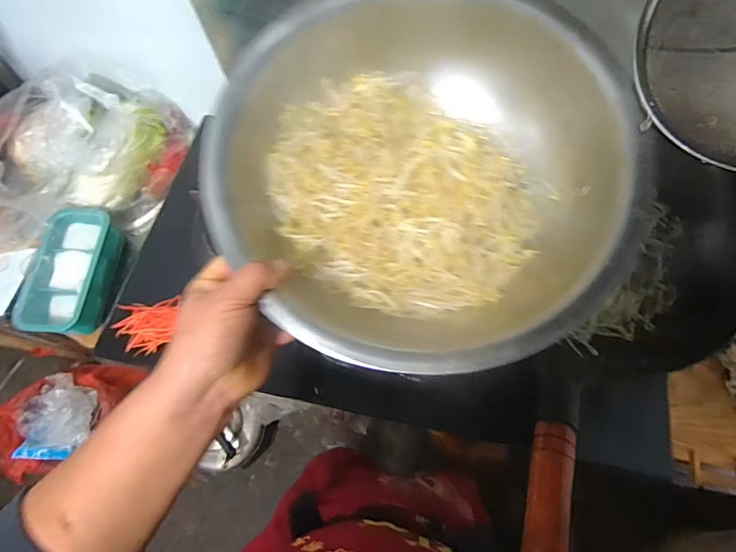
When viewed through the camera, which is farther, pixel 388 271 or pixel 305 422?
pixel 305 422

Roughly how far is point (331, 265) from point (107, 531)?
24.5 cm

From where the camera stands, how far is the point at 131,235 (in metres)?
0.79

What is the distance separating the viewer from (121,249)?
0.77 metres

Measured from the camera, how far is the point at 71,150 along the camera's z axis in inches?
27.30

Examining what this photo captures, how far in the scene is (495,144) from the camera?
0.46 meters

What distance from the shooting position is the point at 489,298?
16.29 inches

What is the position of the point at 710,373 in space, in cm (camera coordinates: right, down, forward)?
(50.3, 14.2, 65.5)

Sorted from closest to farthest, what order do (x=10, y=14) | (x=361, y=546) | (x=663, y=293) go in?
(x=361, y=546) → (x=663, y=293) → (x=10, y=14)

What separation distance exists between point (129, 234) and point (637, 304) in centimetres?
77.6

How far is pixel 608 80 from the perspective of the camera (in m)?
0.36

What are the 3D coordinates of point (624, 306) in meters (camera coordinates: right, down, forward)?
(0.297, 0.034, 0.516)

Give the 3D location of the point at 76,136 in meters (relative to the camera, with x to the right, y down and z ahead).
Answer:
(-0.438, -0.213, 0.693)

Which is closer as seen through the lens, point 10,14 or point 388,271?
point 388,271

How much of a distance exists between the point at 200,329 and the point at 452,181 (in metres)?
0.24

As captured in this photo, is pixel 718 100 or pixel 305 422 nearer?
pixel 718 100

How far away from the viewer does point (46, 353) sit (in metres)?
1.41

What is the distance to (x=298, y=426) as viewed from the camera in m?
1.42

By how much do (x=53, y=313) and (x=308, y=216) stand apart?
53.1cm

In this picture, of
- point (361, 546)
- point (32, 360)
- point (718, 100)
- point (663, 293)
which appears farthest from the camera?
point (32, 360)

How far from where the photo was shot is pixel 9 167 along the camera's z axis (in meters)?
0.71

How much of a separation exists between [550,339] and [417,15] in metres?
0.31

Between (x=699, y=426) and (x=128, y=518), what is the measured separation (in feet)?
2.41
